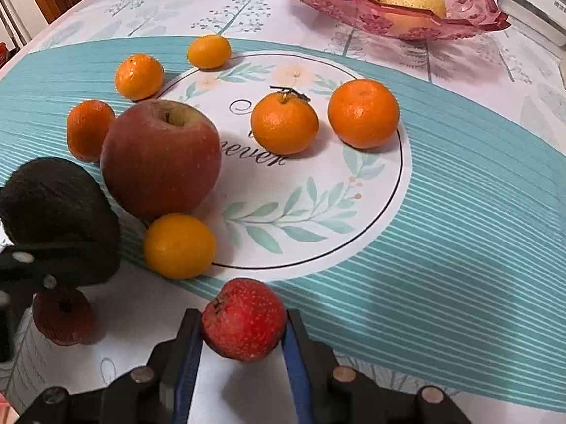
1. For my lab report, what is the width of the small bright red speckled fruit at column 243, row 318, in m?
0.029 metres.
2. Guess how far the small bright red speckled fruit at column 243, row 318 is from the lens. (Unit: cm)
10.2 centimetres.
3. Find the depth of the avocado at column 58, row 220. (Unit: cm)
11.3 centimetres.
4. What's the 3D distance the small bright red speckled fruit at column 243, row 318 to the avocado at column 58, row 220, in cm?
8.8 centimetres.
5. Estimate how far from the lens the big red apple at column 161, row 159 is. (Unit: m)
0.131 metres.
